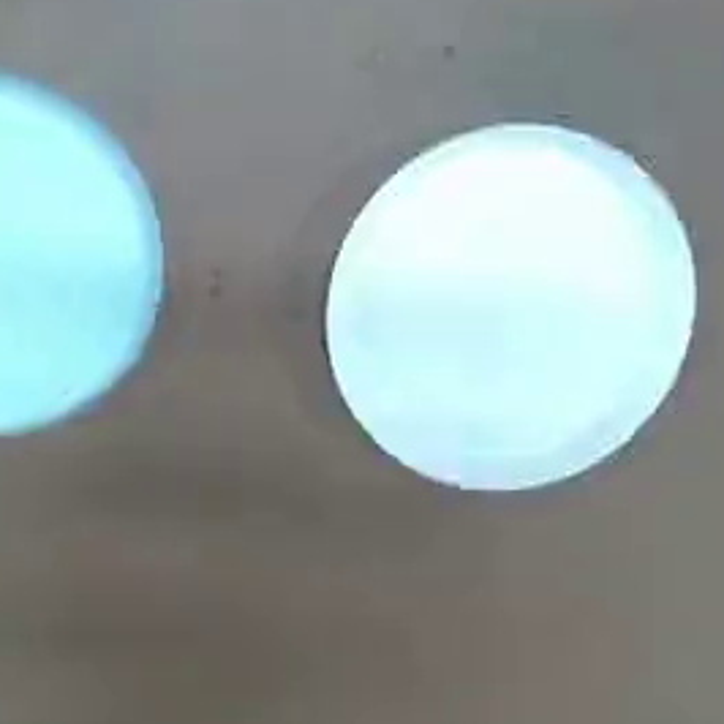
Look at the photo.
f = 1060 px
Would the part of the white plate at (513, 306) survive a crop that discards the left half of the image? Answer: yes
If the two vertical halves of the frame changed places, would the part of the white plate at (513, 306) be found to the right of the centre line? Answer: no
